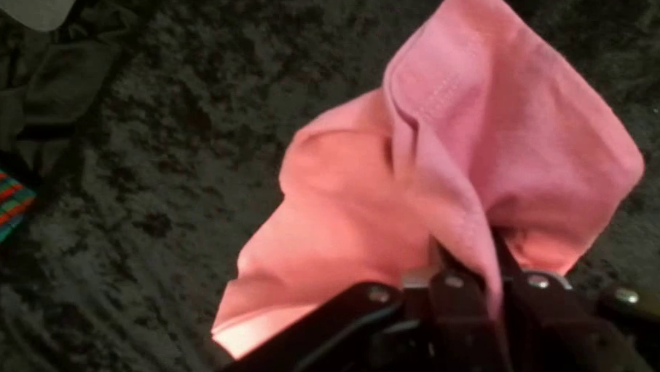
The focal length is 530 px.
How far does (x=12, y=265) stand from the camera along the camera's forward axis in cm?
34.3

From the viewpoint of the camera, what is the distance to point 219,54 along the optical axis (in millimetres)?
271

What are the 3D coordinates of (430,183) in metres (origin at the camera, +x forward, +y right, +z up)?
(0.147, 0.028, 0.001)

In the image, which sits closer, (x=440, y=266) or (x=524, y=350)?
(x=524, y=350)

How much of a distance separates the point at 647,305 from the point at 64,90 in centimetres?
127.5

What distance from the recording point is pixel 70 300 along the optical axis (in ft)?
1.135

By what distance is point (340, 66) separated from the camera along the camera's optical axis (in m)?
0.263

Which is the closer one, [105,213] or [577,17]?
[577,17]

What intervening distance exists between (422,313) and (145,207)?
233 mm

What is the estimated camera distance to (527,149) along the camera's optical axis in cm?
16.2

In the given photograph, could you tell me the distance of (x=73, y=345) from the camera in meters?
0.360

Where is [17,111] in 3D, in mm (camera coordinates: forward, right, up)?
(1224, -680, 164)

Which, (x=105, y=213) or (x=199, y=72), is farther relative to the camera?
(x=105, y=213)

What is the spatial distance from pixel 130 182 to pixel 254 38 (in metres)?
0.110

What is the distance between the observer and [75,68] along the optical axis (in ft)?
3.846

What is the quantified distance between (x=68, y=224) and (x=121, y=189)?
4.4 centimetres

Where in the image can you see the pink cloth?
(352, 212)

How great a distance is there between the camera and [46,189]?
320 mm
